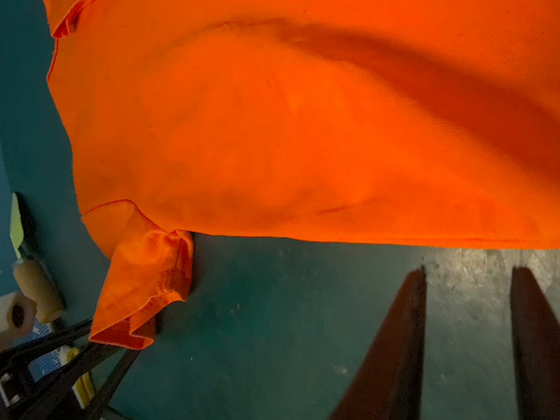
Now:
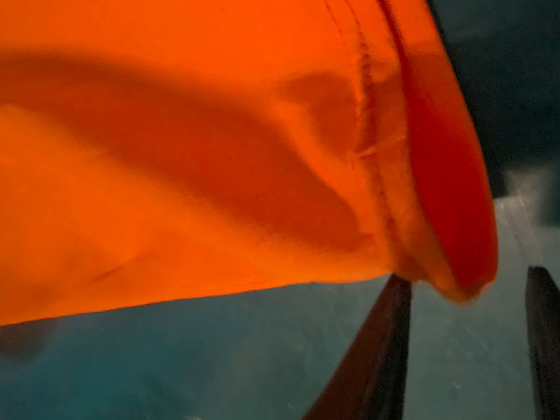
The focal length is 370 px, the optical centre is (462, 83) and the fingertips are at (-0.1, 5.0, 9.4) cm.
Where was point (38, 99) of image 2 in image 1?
[362, 61]
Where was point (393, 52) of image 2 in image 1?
out of view
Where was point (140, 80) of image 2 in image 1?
[437, 62]
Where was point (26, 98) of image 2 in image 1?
[354, 59]
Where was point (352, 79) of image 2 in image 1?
out of view
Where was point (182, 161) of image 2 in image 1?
[469, 123]
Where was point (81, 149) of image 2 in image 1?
[397, 98]
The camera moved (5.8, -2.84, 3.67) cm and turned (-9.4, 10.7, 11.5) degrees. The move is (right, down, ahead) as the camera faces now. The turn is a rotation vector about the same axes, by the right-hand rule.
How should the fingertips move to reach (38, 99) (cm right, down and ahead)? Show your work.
Same point in image 1: (362, 61)
Lens distortion: small
Corrected for the turn = (362, 61) rotated by (9.4, -10.7, -11.5) degrees = (271, 25)
Disparity in x = 271 - 38 = 233 px
Pixels from centre = 271 - 462 = -191 px
Depth = (focal length * move right - pixels from centre * move ahead) / disparity = (370 * 5.8 - (-191) * 3.67) / 233 = (2146 - (-700.97)) / 233 = 2846.97 / 233 = 12.2 cm
Right of the camera = (x - centre x) * depth / focal length = (38 - 462) * 12.2 / 370 = -14.0 cm
Down from the camera = (y - centre y) * depth / focal length = (99 - 83) * 12.2 / 370 = 0.5 cm
Offset = (right, down, depth) - fingertips = (-14.0, 0.5, 12.2) - (-0.1, 5.0, 9.4) = (-13.9, -4.5, 2.8) cm
Between the fingers? no
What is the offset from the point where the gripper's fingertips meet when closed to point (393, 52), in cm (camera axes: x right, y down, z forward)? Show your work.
Same point in image 1: out of view, so can't triangulate
Estimated depth ≈ 9.8 cm
Right of the camera = (x - centre x) * depth / focal length = (393 - 462) * 9.8 / 370 = -1.8 cm
Down from the camera = (y - centre y) * depth / focal length = (52 - 83) * 9.8 / 370 = -0.8 cm
Offset = (right, down, depth) - fingertips = (-1.8, -0.8, 9.8) - (-0.1, 5.0, 9.4) = (-1.7, -5.8, 0.4) cm
Between the fingers? no
